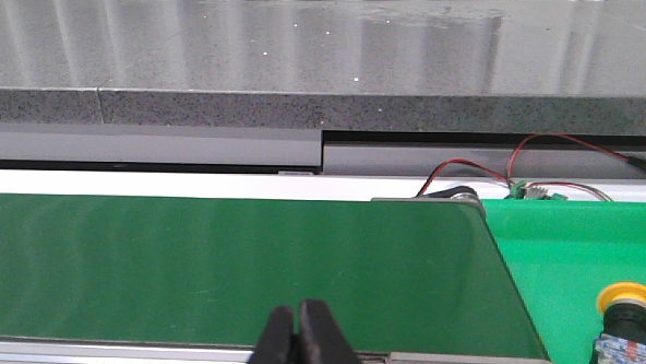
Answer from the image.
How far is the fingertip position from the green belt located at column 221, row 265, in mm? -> 208 millimeters
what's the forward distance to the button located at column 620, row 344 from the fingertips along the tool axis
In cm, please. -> 16.5 centimeters
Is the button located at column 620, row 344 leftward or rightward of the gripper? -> Right
